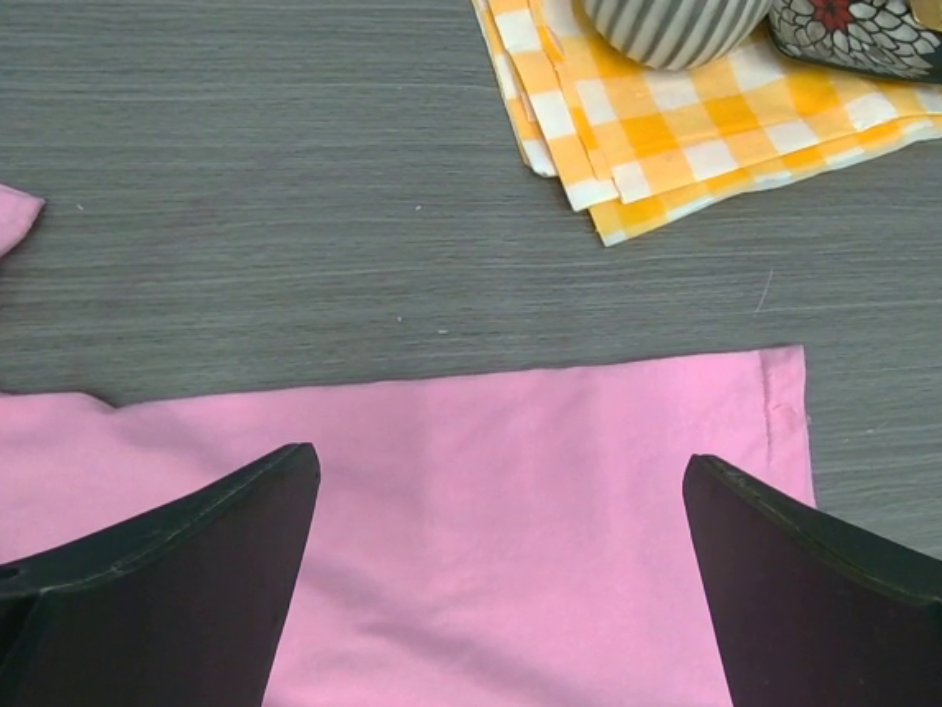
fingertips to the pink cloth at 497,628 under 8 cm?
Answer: no
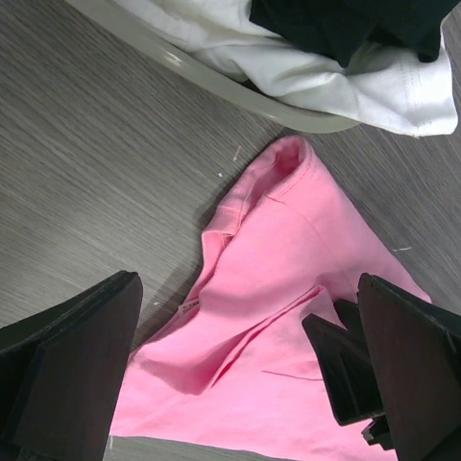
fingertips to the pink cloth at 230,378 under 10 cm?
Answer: no
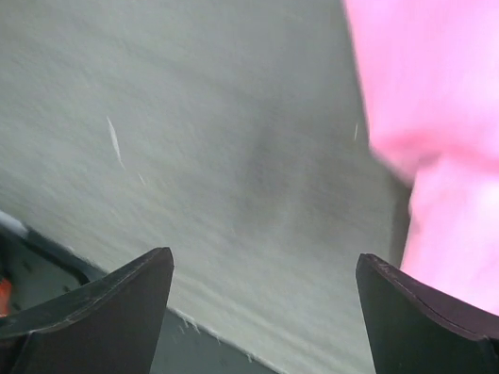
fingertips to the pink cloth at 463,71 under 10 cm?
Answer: no
